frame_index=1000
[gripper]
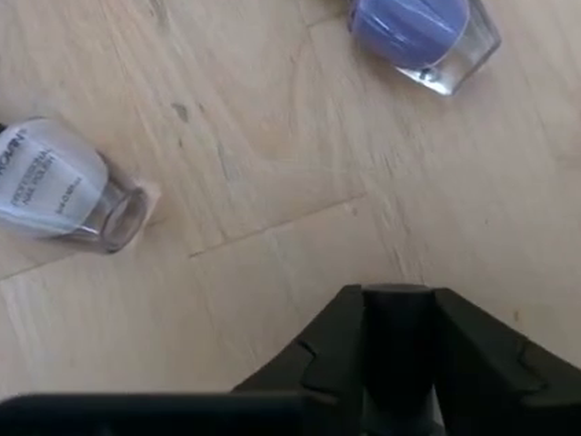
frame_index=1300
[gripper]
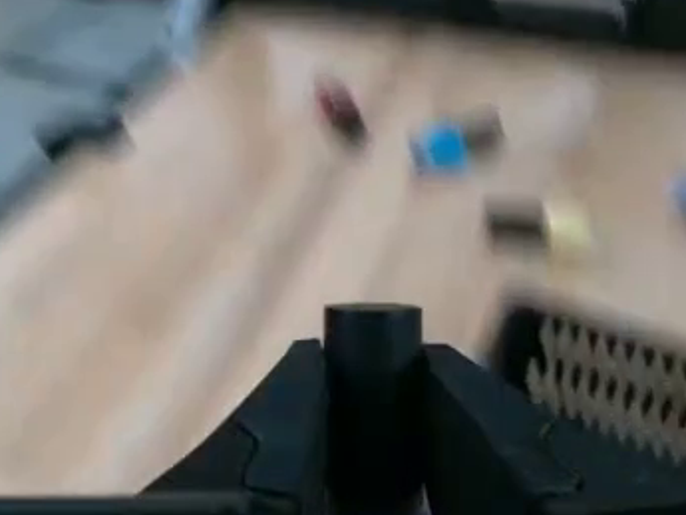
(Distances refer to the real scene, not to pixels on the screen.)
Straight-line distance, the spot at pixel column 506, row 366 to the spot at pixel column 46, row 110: 400 millimeters.
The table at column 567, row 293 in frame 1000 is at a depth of 100 millimeters.
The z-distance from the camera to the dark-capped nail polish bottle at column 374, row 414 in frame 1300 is 96 millimeters.
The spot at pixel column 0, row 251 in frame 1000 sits 104 millimeters from the camera.
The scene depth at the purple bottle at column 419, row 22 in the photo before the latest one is 91 millimeters.
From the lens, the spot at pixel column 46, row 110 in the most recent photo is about 485 millimeters away.
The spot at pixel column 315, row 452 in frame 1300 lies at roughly 69 millimeters from the camera.
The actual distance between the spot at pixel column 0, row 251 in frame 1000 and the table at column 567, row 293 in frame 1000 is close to 130 millimeters.
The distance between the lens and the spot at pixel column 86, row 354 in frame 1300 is 308 millimeters.
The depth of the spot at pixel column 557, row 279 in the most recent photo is 349 millimeters.
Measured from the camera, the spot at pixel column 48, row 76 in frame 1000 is 103 millimeters away.
